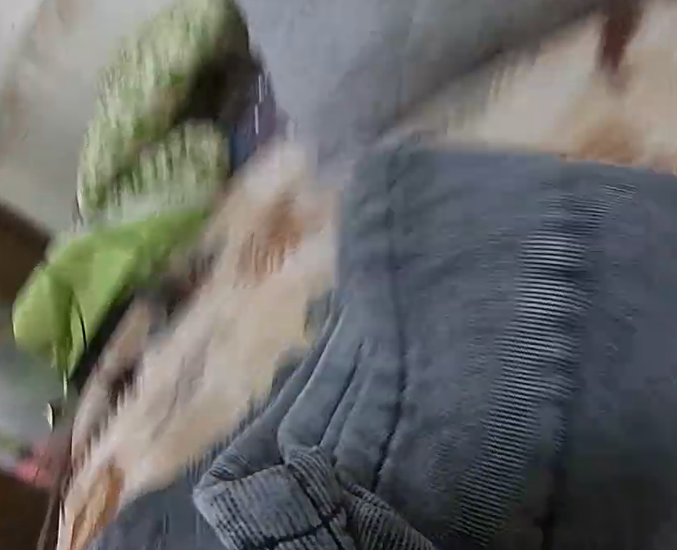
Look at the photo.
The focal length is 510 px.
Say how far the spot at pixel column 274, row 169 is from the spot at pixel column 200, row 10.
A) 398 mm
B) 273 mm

B

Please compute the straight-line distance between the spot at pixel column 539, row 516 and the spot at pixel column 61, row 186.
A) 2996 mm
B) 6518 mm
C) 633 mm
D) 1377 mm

D

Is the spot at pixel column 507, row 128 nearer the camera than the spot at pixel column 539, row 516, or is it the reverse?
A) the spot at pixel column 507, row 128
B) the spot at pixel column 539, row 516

B

